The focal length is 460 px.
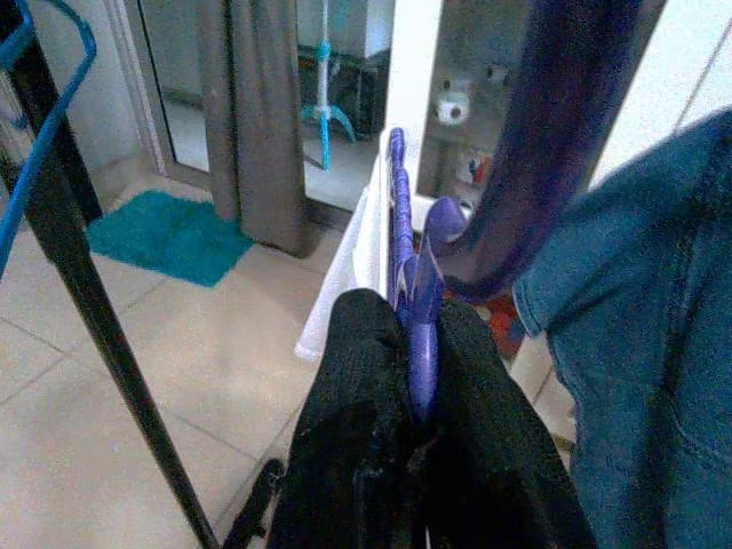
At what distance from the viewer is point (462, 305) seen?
81 mm

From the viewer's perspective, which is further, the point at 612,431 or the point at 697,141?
the point at 612,431

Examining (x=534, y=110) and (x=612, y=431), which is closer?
(x=534, y=110)

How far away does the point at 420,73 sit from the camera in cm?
58.9

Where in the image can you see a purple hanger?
(418,331)

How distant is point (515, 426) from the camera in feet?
0.202

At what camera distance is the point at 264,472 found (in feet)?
2.699

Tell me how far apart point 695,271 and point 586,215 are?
63 millimetres

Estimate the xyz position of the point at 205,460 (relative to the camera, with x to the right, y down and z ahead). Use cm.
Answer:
(-30.3, 36.8, 86.3)

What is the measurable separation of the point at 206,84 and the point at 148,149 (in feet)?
2.126

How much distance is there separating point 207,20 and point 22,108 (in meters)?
0.817

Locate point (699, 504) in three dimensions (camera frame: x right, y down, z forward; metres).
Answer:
(0.163, 0.117, 0.223)

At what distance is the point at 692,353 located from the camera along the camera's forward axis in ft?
0.785

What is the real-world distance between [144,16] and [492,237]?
158.3cm

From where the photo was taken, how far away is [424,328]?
0.245 ft

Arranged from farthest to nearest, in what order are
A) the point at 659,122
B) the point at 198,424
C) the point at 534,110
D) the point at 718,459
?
the point at 198,424 > the point at 659,122 > the point at 718,459 > the point at 534,110

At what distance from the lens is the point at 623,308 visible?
28.2cm

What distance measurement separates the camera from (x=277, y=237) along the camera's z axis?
47.90 inches
